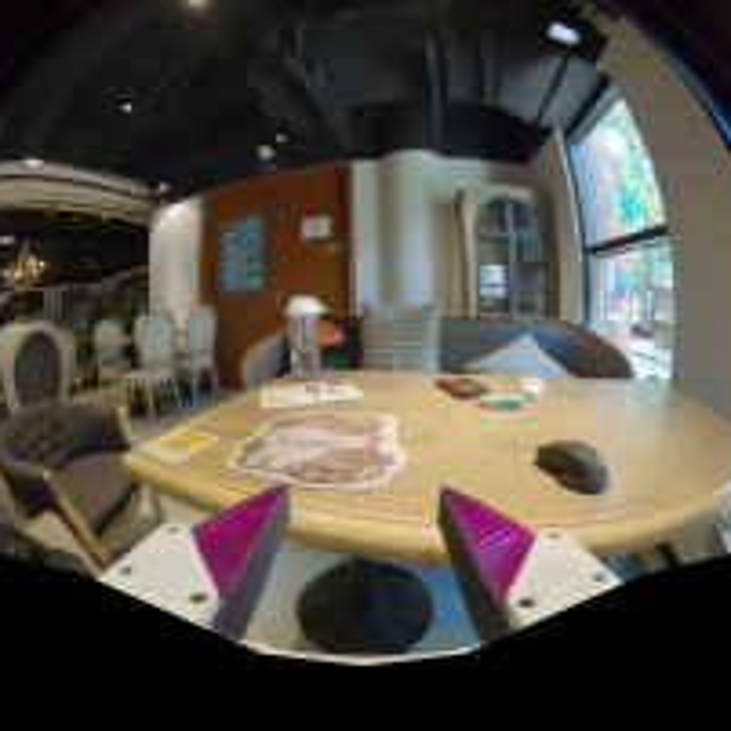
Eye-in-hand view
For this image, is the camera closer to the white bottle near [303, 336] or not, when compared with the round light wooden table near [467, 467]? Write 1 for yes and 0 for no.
0
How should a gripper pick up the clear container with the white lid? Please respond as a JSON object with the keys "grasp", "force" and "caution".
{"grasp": "Close the jaws around the sides of the clear body, below the lid", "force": "Gentle but secure", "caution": "Keep it upright in case it holds liquid, and do not lift it by the lid alone"}
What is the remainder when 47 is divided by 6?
The remainder is five.
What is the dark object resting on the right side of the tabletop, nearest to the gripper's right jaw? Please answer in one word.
Mouse
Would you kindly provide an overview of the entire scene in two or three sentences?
The photo shows an indoor seating area with a dark ceiling, a wooden door and cushioned seats around a wooden table on which several small items rest. Pale-framed chairs stand in the background on the left, and daylight enters through the glass on the right. The two jaws of a gripper, with magenta inner surfaces, extend into view from the bottom.
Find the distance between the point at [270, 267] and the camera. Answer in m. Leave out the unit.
3.35
